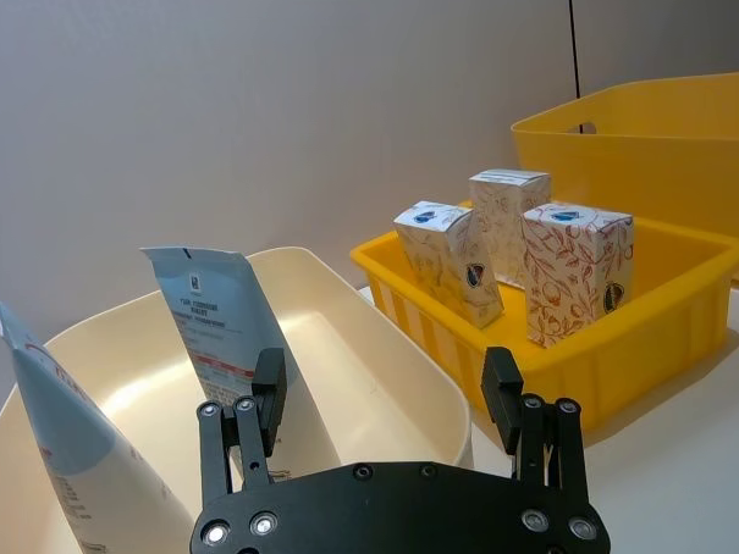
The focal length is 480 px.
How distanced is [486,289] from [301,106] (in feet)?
0.79

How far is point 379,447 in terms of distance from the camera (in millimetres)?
314

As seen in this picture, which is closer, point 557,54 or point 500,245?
point 500,245

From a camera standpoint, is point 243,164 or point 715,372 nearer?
point 715,372

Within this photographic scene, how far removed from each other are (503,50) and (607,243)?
1.054ft

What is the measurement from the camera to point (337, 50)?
44.6 cm

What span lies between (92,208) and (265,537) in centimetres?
38.8

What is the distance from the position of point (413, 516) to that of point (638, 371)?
222 mm

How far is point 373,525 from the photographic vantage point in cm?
11.0

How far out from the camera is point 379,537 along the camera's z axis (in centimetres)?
10.7

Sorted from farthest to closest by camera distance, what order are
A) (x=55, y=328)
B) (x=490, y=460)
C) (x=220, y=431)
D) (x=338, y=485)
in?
(x=55, y=328), (x=490, y=460), (x=220, y=431), (x=338, y=485)

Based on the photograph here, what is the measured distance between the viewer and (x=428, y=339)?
0.35 m

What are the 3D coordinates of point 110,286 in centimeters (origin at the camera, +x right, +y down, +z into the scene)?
(-23.5, 0.8, 43.4)

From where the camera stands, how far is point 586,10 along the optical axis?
53.8 cm

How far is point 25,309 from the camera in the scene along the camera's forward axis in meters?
0.41

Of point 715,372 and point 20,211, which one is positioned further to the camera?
point 20,211

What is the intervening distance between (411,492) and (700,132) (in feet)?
1.90

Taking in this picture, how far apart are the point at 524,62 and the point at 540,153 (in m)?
0.12

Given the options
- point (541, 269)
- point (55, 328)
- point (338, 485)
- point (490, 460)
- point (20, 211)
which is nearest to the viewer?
point (338, 485)

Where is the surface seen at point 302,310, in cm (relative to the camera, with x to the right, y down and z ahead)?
(-6.7, 3.3, 48.2)

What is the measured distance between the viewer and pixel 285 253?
0.46m

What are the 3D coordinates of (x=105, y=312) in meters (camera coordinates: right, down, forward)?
(-0.239, 0.033, 0.433)

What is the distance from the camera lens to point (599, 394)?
0.27 meters
